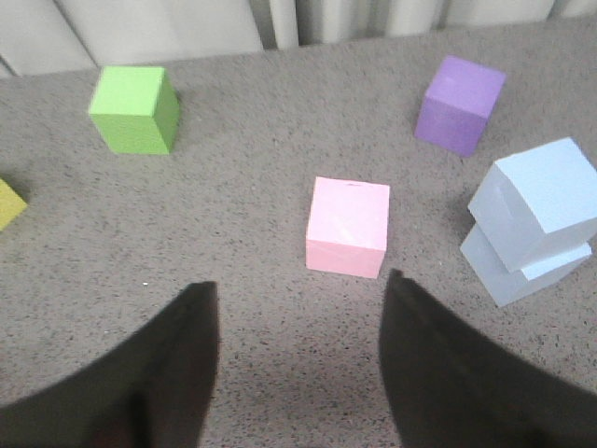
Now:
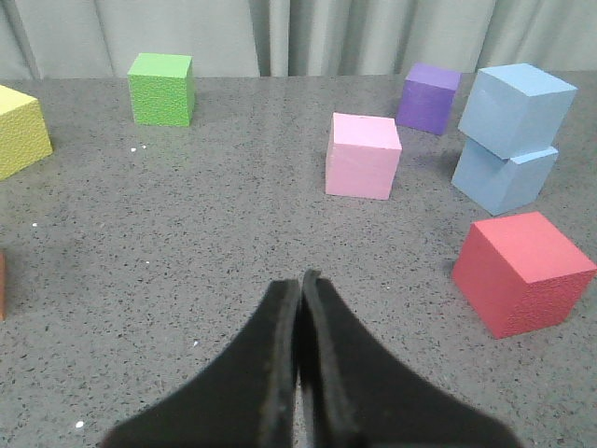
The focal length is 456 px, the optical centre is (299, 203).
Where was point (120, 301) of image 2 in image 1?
hidden
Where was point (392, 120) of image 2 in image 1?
[386, 188]
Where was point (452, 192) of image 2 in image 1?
[458, 265]
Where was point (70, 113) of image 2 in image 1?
[47, 136]
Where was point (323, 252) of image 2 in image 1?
[288, 363]
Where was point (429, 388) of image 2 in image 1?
on the gripper
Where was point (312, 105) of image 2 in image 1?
[318, 104]
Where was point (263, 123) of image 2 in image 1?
[254, 143]
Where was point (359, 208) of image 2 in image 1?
[341, 292]
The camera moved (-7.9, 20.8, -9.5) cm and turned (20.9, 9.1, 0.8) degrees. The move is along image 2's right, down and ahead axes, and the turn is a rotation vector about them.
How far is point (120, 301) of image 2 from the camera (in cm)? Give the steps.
Same point in image 1: hidden, so can't triangulate
Estimated depth ≈ 32.9 cm
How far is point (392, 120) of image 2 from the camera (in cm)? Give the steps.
Same point in image 1: (386, 188)
Lens distortion: small
With the camera's turn undone = (386, 188) rotated by (-20.9, -9.1, -0.8) degrees = (315, 358)
Shift in y = 358 − 120 = 238 px
Pixels from centre = 358 − 203 = 155 px
Depth = (focal length × move down − pixels from centre × move ahead) ÷ shift = (456 × 20.8 − 155 × (-9.5)) ÷ 238 = (9484.8 − (-1472.5)) ÷ 238 = 10957.3 ÷ 238 = 46.0 cm
